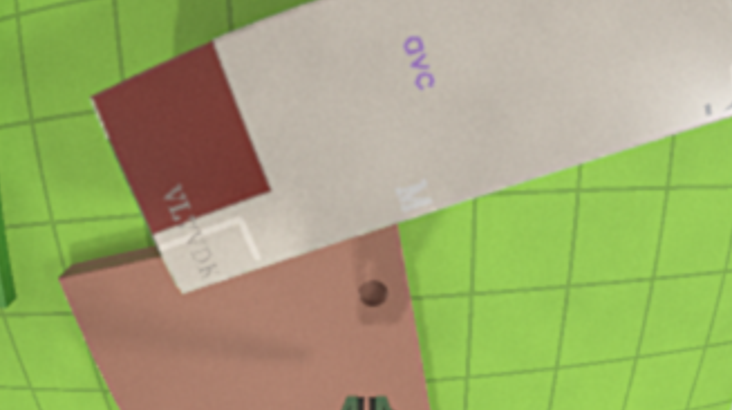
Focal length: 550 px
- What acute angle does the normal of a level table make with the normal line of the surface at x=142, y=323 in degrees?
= 0
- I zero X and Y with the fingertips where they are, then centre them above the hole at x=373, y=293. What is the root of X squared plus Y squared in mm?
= 24
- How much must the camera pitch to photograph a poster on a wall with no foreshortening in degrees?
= 71
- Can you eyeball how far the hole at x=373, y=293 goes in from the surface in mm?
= 4
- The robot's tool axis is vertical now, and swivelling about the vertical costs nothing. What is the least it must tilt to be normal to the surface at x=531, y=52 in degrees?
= 0
